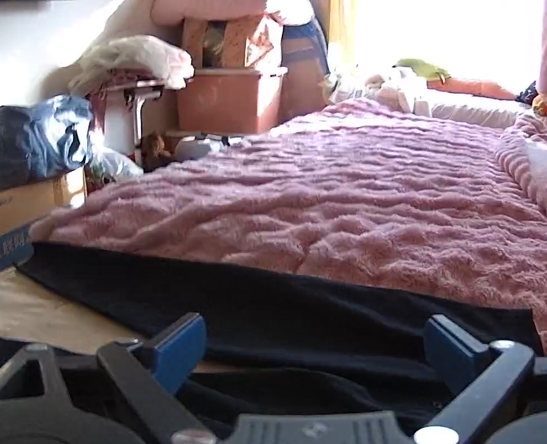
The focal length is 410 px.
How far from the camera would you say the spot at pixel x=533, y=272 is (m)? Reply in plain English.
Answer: The range from the camera to the spot at pixel x=533, y=272 is 0.605 m.
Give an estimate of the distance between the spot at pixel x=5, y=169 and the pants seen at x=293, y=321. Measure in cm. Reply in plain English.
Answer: Between the spot at pixel x=5, y=169 and the pants seen at x=293, y=321, the distance is 125.5 cm.
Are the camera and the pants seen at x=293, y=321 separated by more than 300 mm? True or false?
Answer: True.
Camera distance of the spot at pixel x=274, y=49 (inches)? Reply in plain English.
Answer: The spot at pixel x=274, y=49 has a depth from the camera of 83.4 in.
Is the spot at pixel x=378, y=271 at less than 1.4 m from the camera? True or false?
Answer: True.
